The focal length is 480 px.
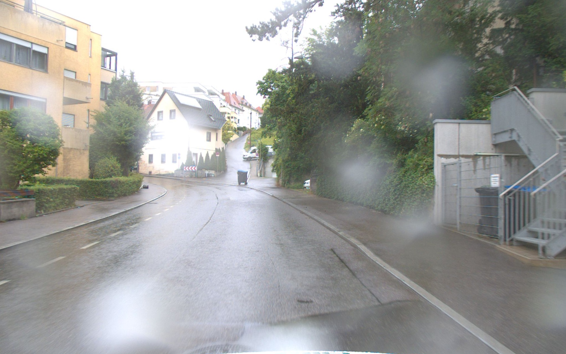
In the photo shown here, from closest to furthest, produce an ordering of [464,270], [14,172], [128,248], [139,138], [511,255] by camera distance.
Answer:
[464,270]
[511,255]
[128,248]
[14,172]
[139,138]

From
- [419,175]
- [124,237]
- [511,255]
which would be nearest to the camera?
[511,255]

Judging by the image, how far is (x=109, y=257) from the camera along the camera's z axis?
8845mm

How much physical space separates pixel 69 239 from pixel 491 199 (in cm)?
958

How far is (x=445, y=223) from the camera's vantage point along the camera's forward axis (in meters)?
13.0

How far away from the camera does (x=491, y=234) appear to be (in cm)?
1045

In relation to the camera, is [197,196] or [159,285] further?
[197,196]

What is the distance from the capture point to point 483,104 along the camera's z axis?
1395 cm

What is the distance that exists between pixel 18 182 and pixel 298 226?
35.8 ft

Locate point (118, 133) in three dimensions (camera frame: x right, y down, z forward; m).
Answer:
(-10.34, -2.59, 30.14)

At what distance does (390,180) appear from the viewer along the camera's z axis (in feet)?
53.9

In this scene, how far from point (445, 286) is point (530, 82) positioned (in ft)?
40.3

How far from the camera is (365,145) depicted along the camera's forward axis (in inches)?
807

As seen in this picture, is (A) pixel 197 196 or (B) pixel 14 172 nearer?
(B) pixel 14 172

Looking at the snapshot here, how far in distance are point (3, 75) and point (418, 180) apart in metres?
21.9

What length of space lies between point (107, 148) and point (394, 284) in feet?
89.6

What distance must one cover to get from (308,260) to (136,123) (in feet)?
83.8

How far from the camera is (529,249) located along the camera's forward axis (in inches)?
363

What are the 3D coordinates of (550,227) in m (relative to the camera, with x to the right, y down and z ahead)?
(5.36, 0.96, 9.58)

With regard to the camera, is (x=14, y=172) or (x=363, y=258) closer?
(x=363, y=258)

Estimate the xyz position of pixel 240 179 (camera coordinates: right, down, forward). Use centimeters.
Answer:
(-438, 21, 4913)

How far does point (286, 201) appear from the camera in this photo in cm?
2527

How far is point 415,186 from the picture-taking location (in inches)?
565
